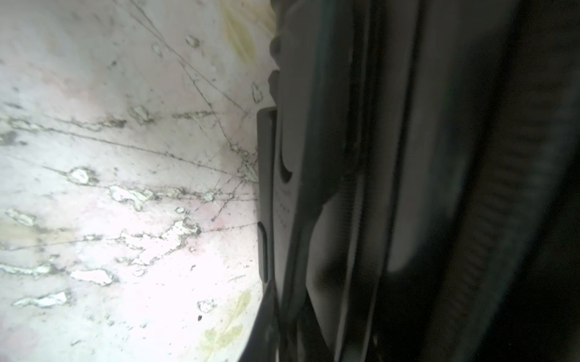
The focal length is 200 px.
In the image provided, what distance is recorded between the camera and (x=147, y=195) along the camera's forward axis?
0.359 ft

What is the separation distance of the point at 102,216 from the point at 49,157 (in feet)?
0.104

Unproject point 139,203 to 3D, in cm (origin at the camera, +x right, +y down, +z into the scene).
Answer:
(-7.9, 1.3, 10.9)

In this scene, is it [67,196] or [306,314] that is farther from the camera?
[67,196]

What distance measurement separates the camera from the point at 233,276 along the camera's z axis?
0.155 m

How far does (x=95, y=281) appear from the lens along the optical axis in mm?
107

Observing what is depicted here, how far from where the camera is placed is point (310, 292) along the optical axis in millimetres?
98

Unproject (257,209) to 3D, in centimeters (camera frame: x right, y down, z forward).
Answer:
(-2.2, 2.2, 15.0)

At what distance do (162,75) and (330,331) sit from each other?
14.5cm

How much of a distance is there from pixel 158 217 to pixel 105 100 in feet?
0.197

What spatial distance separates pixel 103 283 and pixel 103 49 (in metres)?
0.110

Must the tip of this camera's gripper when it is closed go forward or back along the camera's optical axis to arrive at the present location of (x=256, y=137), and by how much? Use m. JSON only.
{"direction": "forward", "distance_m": 0.039}

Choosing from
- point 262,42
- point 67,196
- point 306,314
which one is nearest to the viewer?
point 306,314

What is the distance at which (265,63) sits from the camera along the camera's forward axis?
126 mm

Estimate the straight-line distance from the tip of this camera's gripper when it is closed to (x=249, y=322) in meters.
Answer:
0.112

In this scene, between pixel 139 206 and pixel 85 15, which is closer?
pixel 85 15

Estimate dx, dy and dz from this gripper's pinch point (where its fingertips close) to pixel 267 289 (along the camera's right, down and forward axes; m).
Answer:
(-0.008, -0.006, -0.009)

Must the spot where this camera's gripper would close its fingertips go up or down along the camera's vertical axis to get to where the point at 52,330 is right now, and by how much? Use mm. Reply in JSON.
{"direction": "down", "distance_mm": 23}

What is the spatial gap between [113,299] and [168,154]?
0.084 m

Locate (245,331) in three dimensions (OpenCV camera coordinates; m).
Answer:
(-0.037, 0.126, 0.177)

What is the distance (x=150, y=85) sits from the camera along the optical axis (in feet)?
0.322

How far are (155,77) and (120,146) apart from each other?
0.036 m

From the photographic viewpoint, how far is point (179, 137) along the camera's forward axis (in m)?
0.111

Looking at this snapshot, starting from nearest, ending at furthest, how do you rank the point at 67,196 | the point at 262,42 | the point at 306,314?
the point at 306,314, the point at 67,196, the point at 262,42

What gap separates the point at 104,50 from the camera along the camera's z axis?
0.087 m

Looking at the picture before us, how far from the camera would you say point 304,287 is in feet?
0.236

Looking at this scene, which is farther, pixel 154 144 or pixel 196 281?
pixel 196 281
